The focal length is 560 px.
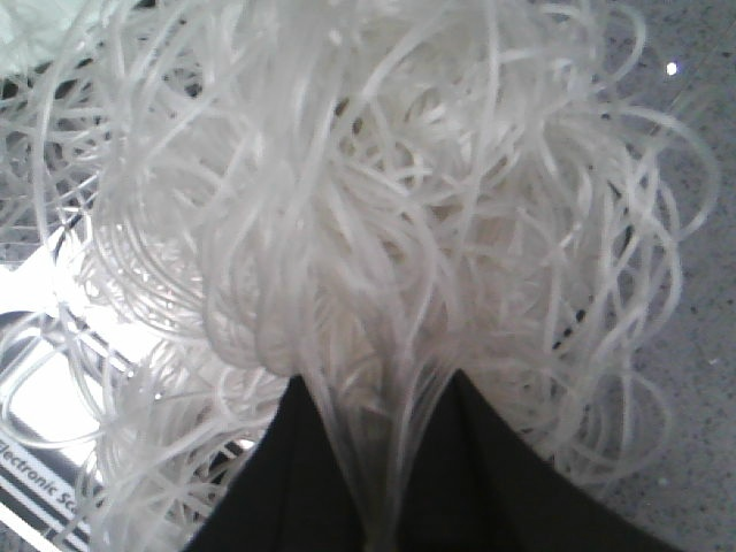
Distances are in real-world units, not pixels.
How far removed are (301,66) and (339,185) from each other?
2.6cm

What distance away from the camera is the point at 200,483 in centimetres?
17.5

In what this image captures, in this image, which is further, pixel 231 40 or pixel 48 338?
pixel 48 338

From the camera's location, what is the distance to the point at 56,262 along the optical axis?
17.4 cm

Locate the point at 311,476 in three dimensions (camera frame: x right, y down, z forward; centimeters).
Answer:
(-0.7, 2.9, 7.8)

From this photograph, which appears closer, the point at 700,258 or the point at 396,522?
the point at 396,522

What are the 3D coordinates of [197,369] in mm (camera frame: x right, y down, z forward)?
(-47, 30, 161)

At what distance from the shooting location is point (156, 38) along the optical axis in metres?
0.147

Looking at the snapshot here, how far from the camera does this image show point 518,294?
6.39 inches

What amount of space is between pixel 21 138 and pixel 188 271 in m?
0.091

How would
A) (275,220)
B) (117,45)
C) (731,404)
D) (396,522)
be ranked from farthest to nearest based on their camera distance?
(731,404)
(117,45)
(275,220)
(396,522)

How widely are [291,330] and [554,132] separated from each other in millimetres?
96

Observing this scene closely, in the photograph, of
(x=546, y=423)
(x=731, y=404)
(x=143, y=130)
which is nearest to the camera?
(x=143, y=130)

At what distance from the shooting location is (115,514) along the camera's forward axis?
0.169 meters

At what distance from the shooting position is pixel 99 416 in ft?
0.549

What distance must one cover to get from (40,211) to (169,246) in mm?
66

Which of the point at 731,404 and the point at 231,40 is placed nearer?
the point at 231,40

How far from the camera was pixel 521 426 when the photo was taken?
188 mm

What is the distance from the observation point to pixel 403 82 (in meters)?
0.120

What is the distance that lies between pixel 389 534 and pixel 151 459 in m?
0.101

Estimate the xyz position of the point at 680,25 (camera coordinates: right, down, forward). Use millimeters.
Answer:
(143, -107, 258)

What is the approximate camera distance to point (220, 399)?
0.162m
